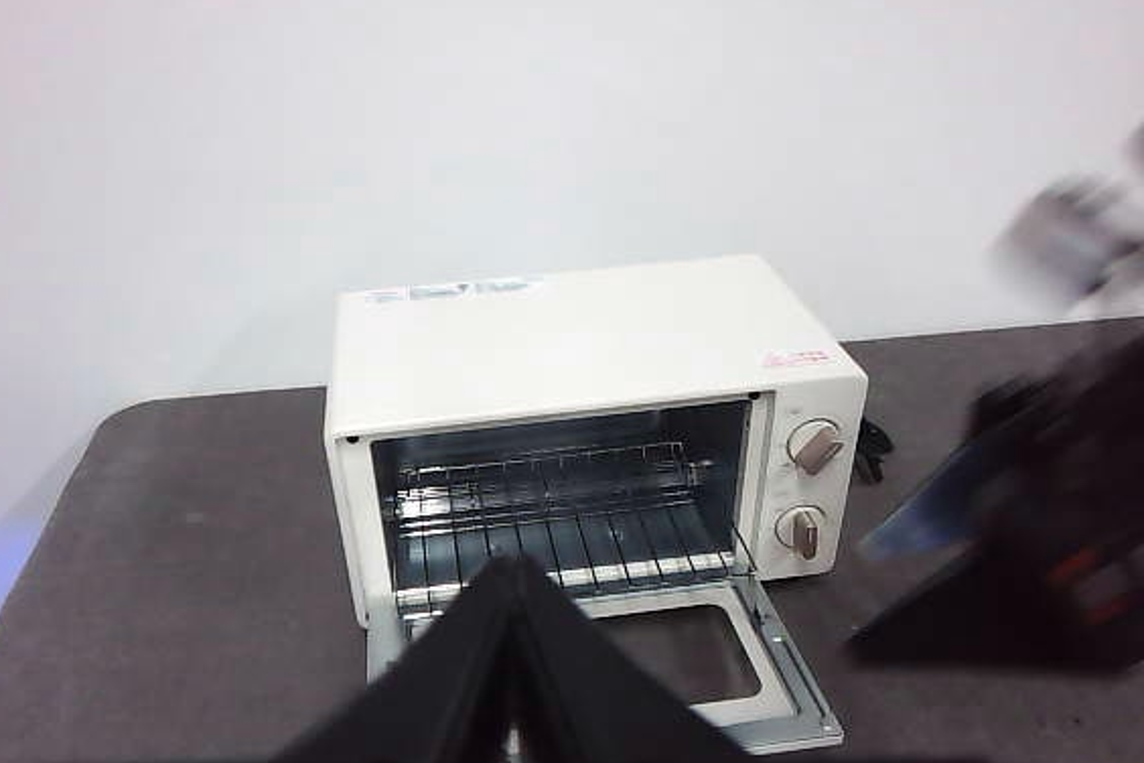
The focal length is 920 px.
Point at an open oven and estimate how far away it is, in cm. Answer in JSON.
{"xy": [585, 437], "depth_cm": 82.1}
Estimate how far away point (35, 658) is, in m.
0.703
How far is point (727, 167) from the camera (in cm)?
94.0
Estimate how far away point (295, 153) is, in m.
0.897
